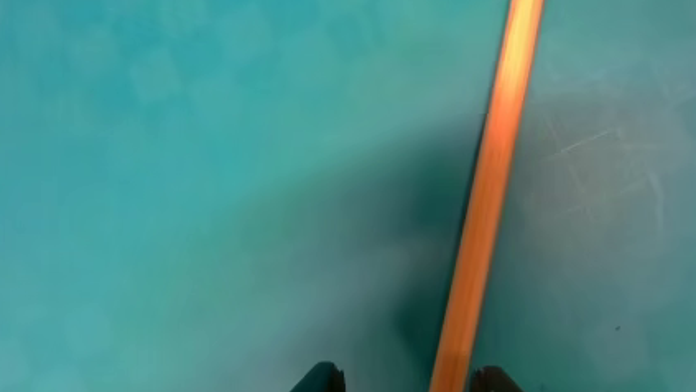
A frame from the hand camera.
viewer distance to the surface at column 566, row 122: 116mm
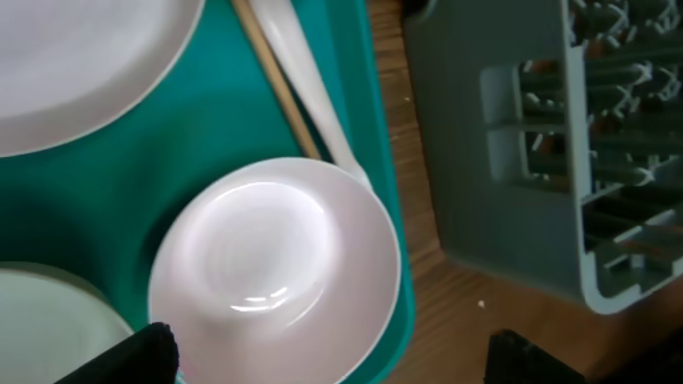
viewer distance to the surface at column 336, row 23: 230mm
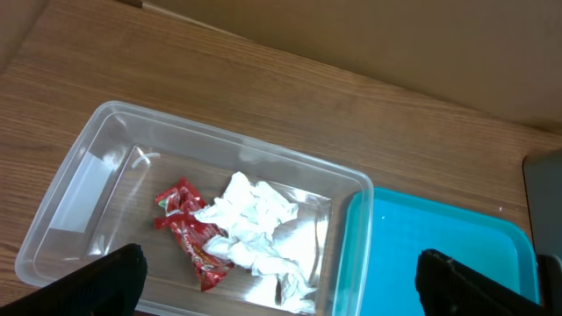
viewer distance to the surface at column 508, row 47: 387mm
